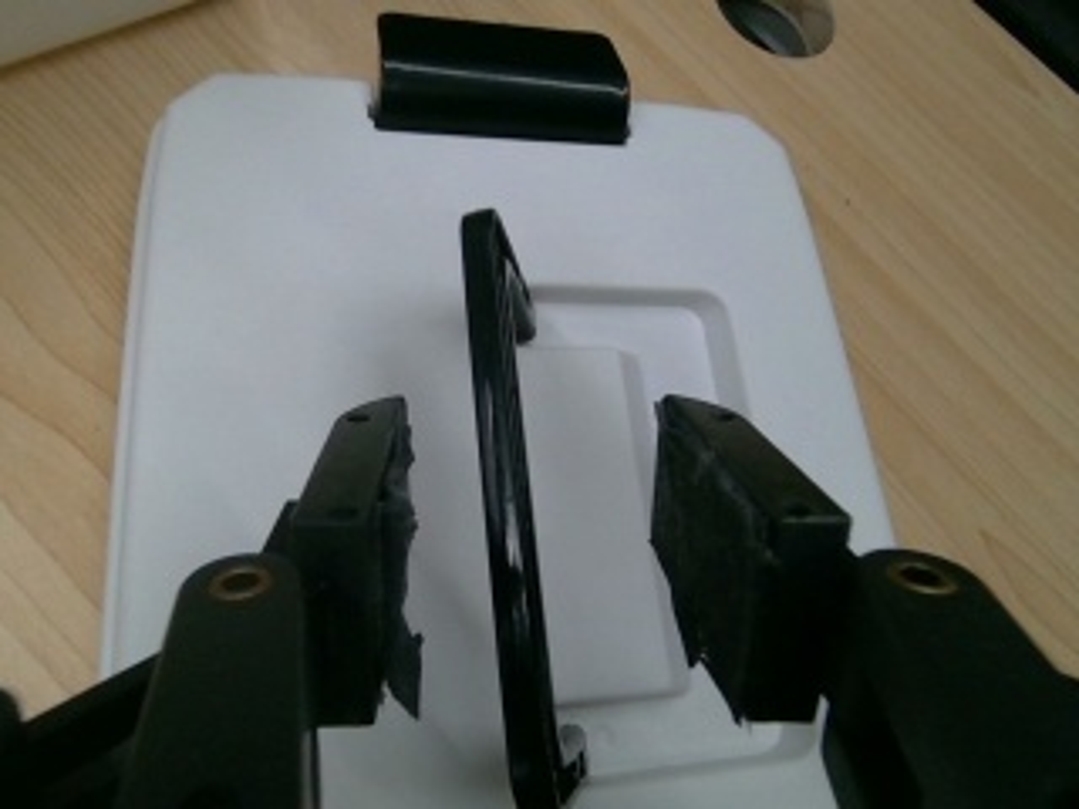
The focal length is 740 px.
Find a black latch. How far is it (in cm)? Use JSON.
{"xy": [500, 79], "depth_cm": 18.9}
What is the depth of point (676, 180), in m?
0.201
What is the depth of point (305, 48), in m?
0.224
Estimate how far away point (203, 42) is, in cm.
21.7
